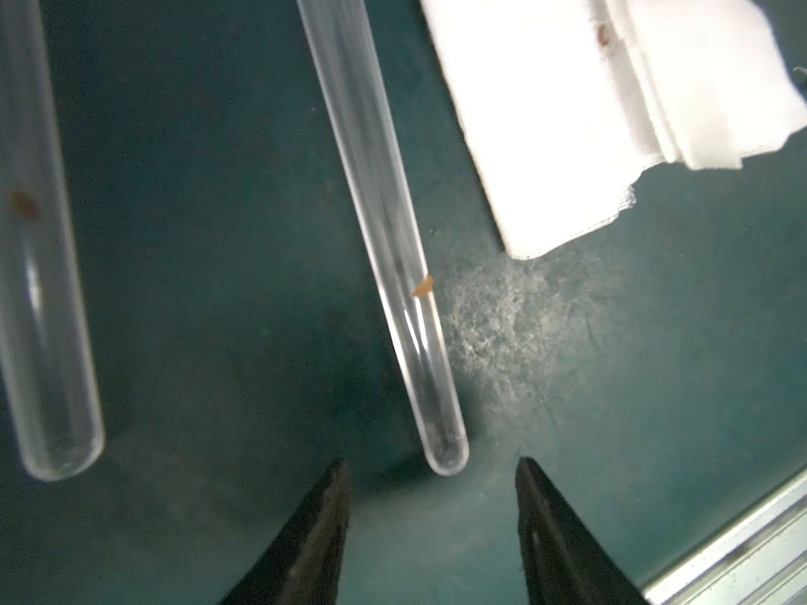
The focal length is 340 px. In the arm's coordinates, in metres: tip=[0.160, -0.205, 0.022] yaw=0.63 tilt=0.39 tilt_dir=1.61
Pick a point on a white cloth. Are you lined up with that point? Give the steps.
White cloth: at (593, 91)
Where the gripper would land: (421, 449)
Offset right in the image ≈ 0.054 m
Offset up in the image ≈ 0.104 m
Image right, in the arm's axes = (cos(yaw), sin(yaw)) = (cos(0.63), sin(0.63)) = (0.808, 0.589)
Image up, in the arm's axes = (-sin(yaw), cos(yaw)) = (-0.589, 0.808)
Move = offset right · image right + offset up · image up = 0.054 · (0.808, 0.589) + 0.104 · (-0.589, 0.808) = (-0.018, 0.116) m
Target = tip + move = (0.160, -0.205) + (-0.018, 0.116) = (0.142, -0.089) m
Distance to move = √((-0.018)² + 0.116²) = 0.117 m
Lined up (within 0.02 m)? 0.117 ≥ 0.02, so no
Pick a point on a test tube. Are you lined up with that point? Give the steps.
Test tube: at (334, 19)
Where the gripper would land: (421, 449)
Offset right in the image ≈ -0.022 m
Offset up in the image ≈ 0.115 m
Image right, in the arm's axes = (cos(yaw), sin(yaw)) = (cos(0.63), sin(0.63)) = (0.808, 0.589)
Image up, in the arm's axes = (-sin(yaw), cos(yaw)) = (-0.589, 0.808)
Move = offset right · image right + offset up · image up = -0.022 · (0.808, 0.589) + 0.115 · (-0.589, 0.808) = (-0.086, 0.080) m
Target = tip + move = (0.160, -0.205) + (-0.086, 0.080) = (0.074, -0.125) m
Distance to move = √((-0.086)² + 0.080²) = 0.117 m
Lined up (within 0.02 m)? 0.117 ≥ 0.02, so no
